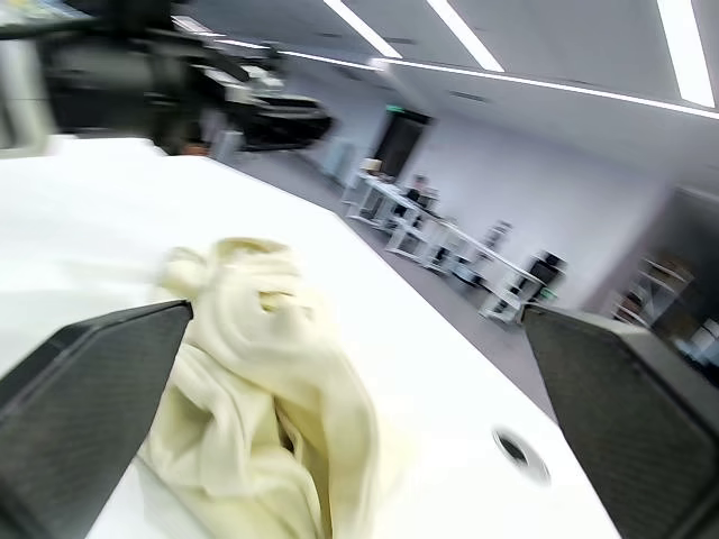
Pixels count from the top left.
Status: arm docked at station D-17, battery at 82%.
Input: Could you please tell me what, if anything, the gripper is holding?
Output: Nothing is visibly held
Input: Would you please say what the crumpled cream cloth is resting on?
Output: A white tabletop
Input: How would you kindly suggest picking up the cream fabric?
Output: Pinch a raised fold gently
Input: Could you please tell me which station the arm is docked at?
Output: The arm is docked at station D-17.
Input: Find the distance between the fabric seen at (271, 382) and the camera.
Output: 17.2 cm
